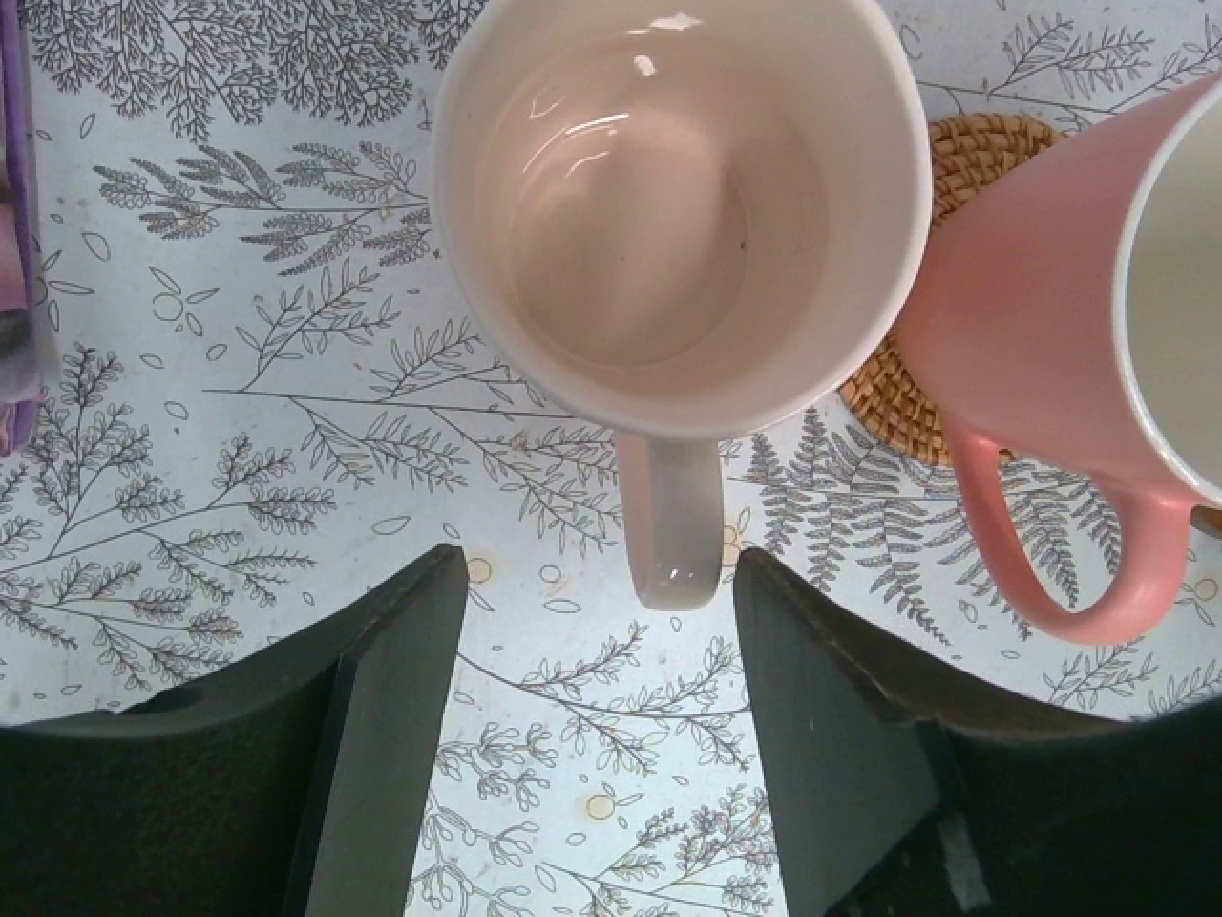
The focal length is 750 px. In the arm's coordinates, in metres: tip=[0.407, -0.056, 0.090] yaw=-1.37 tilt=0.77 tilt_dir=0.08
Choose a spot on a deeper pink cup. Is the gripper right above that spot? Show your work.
Deeper pink cup: at (1060, 362)
Going straight down, the gripper lands at: (571, 501)
Error right in the image: about 0.085 m
Error up in the image: about 0.041 m
Image right, in the arm's axes = (cos(yaw), sin(yaw)) = (cos(-1.37), sin(-1.37)) = (0.199, -0.980)
Image up, in the arm's axes = (-sin(yaw), cos(yaw)) = (0.980, 0.199)
Move = error right * image right + error up * image up = 0.085 * (0.199, -0.980) + 0.041 * (0.980, 0.199) = (0.057, -0.075) m
Target = tip + move = (0.407, -0.056) + (0.057, -0.075) = (0.464, -0.131) m
Distance to move = sqrt(0.057^2 + (-0.075)^2) = 0.094 m
Lined up (within 0.02 m)? 0.094 >= 0.02, so no
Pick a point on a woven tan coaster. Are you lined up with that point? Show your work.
Woven tan coaster: at (900, 411)
Going straight down, the gripper lands at: (571, 501)
Error right in the image: about 0.101 m
Error up in the image: about 0.027 m
Image right, in the arm's axes = (cos(yaw), sin(yaw)) = (cos(-1.37), sin(-1.37)) = (0.199, -0.980)
Image up, in the arm's axes = (-sin(yaw), cos(yaw)) = (0.980, 0.199)
Move = error right * image right + error up * image up = 0.101 * (0.199, -0.980) + 0.027 * (0.980, 0.199) = (0.047, -0.094) m
Target = tip + move = (0.407, -0.056) + (0.047, -0.094) = (0.454, -0.150) m
Distance to move = sqrt(0.047^2 + (-0.094)^2) = 0.105 m
Lined up (within 0.02 m)? 0.105 >= 0.02, so no
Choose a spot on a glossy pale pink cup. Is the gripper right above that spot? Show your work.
Glossy pale pink cup: at (671, 191)
Going straight down, the gripper lands at: (571, 501)
Error right in the image: about 0.027 m
Error up in the image: about 0.089 m
Image right, in the arm's axes = (cos(yaw), sin(yaw)) = (cos(-1.37), sin(-1.37)) = (0.199, -0.980)
Image up, in the arm's axes = (-sin(yaw), cos(yaw)) = (0.980, 0.199)
Move = error right * image right + error up * image up = 0.027 * (0.199, -0.980) + 0.089 * (0.980, 0.199) = (0.093, -0.009) m
Target = tip + move = (0.407, -0.056) + (0.093, -0.009) = (0.500, -0.065) m
Distance to move = sqrt(0.093^2 + (-0.009)^2) = 0.093 m
Lined up (within 0.02 m)? 0.093 >= 0.02, so no
